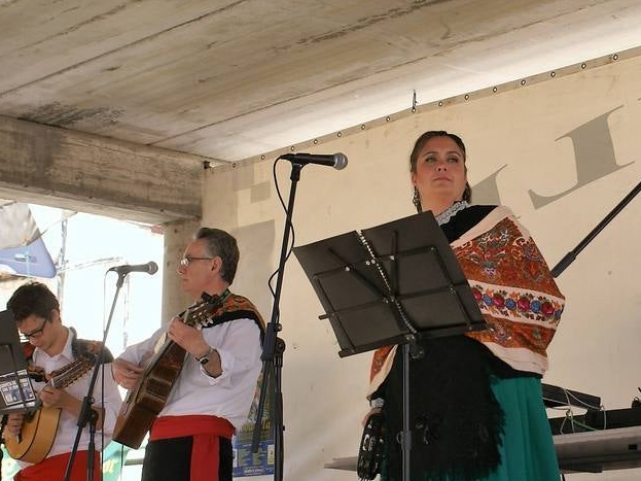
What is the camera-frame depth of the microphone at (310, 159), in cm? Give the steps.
Opposite edges: (275, 160), (348, 160)
True size across the line of sight ≈ 19.0 cm
Size in pixels = 348 − 275 = 73 px
Focal length ≈ 1490 px
Distance from the camera = focal length × true size / size in pixels = 1490 × 19.0 / 73 = 387.8 cm
